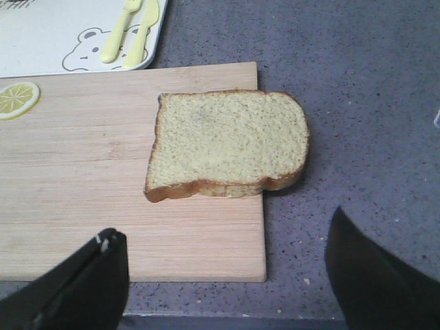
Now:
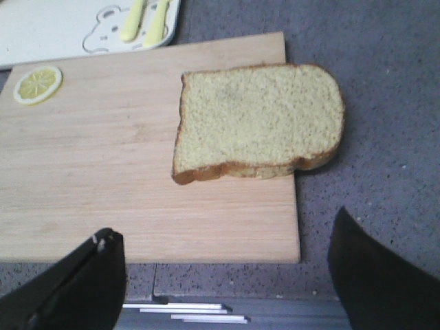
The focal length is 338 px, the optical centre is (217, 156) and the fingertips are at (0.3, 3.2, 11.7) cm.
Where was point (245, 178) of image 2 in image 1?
[215, 196]
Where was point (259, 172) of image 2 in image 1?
[229, 191]
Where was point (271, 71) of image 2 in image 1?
[243, 97]
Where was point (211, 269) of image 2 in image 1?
[179, 288]
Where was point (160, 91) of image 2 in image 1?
[137, 111]
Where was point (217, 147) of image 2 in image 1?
[190, 165]
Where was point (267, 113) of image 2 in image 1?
[238, 135]
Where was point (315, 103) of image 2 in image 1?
[283, 128]
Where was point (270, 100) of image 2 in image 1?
[241, 123]
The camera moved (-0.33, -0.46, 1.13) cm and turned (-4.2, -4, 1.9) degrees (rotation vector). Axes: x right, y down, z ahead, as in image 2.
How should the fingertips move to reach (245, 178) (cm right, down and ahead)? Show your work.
Match in image 1: (215, 196)
Lens distortion: small
With the camera's turn undone = (215, 196) rotated by (4.2, 4, -1.9) degrees = (239, 171)
Disparity in y = 171 − 178 = -7 px, too small to triangulate
Estimated depth ≈ 28.0 cm
Right of the camera = (x − centre x) × depth / focal length = (245 − 217) × 28.0 / 338 = 2.3 cm
Down from the camera = (y − centre y) × depth / focal length = (178 − 156) × 28.0 / 338 = 1.8 cm
Offset = (right, down, depth) − fingertips = (2.3, 1.8, 28.0) − (0.3, 3.2, 11.7) = (2.0, -1.4, 16.3) cm
Between the fingers? no
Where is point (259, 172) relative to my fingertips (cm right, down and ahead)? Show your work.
Match in image 1: (229, 191)
Lens distortion: small
With the camera's turn undone = (229, 191) rotated by (4.2, 4, -1.9) degrees = (253, 165)
Disparity in y = 165 − 172 = -7 px, too small to triangulate
Estimated depth ≈ 26.9 cm
Right of the camera = (x − centre x) × depth / focal length = (259 − 217) × 26.9 / 338 = 3.3 cm
Down from the camera = (y − centre y) × depth / focal length = (172 − 156) × 26.9 / 338 = 1.3 cm
Offset = (right, down, depth) − fingertips = (3.3, 1.3, 26.9) − (0.3, 3.2, 11.7) = (3.0, -1.9, 15.2) cm
Between the fingers? no
